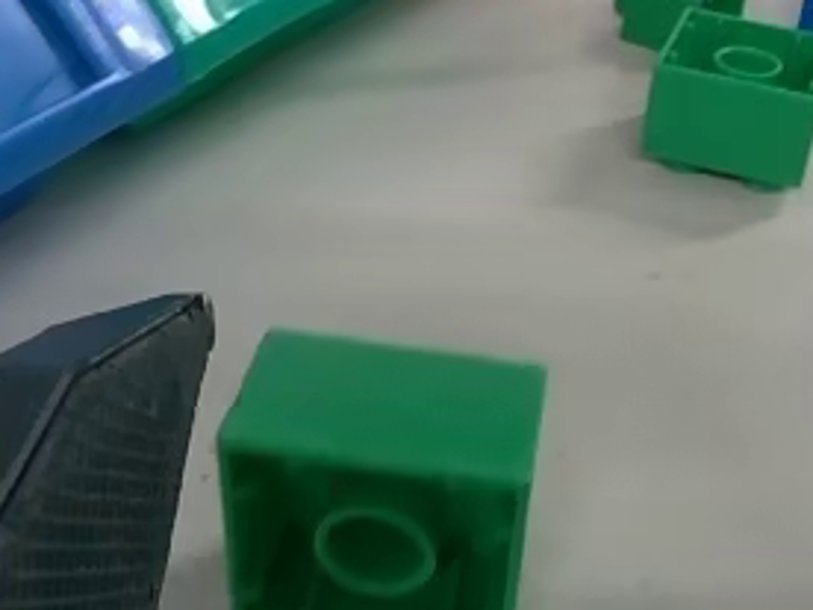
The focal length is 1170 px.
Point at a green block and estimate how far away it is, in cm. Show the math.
Location: (378, 464)
Endpoints: (221, 482), (524, 524)
Apparent size = √((524 − 221)² + (524 − 482)²) = 306 px
True size ≈ 3.1 cm
Distance = focal length × true size ÷ apparent size = 1170 × 3.1 ÷ 306 = 11.9 cm
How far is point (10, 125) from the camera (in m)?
0.162
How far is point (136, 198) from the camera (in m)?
0.208
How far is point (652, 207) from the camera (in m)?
0.222
